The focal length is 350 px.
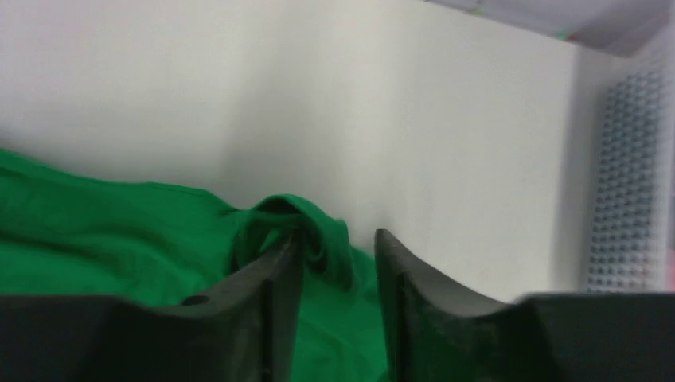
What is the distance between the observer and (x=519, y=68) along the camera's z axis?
42.1 centimetres

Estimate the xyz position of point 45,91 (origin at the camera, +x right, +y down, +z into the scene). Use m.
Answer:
(-0.268, -0.098, 0.315)

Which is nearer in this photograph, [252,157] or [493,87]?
[252,157]

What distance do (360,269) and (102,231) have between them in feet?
0.753

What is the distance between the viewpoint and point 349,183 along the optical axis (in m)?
0.353

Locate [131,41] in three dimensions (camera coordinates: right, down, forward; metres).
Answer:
(-0.203, -0.154, 0.338)

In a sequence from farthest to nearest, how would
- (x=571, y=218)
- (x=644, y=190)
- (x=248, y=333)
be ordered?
(x=571, y=218) → (x=644, y=190) → (x=248, y=333)

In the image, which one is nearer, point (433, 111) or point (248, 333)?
point (248, 333)

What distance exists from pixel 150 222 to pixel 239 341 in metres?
0.283

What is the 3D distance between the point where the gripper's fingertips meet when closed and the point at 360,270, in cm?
18.5

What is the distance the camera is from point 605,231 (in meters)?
0.330

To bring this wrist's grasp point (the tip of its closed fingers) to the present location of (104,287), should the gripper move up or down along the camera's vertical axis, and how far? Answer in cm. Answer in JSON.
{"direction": "down", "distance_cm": 5.7}

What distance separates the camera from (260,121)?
347 mm

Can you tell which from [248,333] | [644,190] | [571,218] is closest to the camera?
[248,333]

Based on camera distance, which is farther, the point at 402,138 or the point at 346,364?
the point at 402,138

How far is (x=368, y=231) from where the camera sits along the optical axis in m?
0.347

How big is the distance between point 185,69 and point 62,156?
13.5 centimetres

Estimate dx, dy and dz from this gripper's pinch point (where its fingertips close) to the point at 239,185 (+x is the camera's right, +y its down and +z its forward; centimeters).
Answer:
(-9.4, -3.0, 18.2)

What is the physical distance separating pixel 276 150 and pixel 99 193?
0.522 feet

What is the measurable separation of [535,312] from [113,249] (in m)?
0.338

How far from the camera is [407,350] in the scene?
79 millimetres

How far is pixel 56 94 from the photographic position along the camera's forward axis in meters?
0.316

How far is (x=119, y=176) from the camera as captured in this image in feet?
1.026

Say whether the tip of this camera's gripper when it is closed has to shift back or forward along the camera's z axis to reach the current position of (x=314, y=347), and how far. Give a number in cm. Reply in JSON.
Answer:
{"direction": "forward", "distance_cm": 15.1}

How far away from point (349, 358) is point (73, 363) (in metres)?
0.305

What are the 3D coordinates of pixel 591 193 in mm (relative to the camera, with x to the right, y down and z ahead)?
(276, -4, 369)

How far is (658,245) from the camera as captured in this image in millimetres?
265
